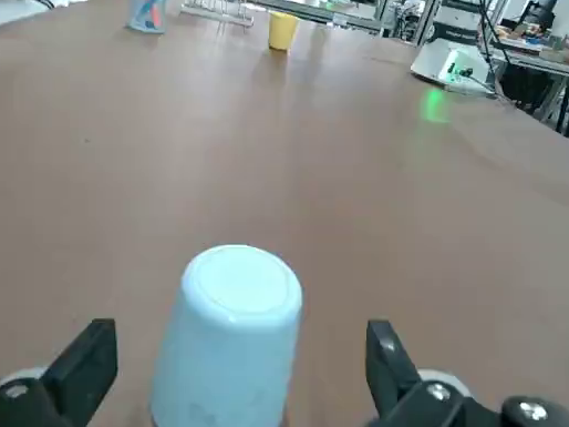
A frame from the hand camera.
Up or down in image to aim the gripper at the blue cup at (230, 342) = down
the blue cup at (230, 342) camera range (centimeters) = 18
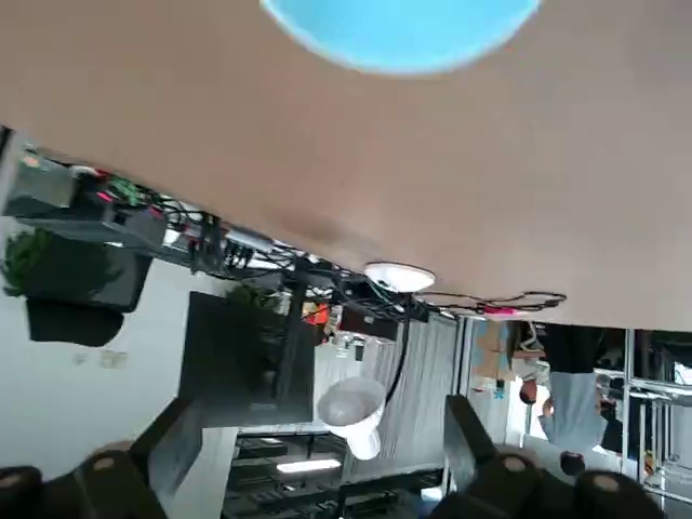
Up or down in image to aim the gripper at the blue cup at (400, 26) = up
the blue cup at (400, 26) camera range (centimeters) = 22
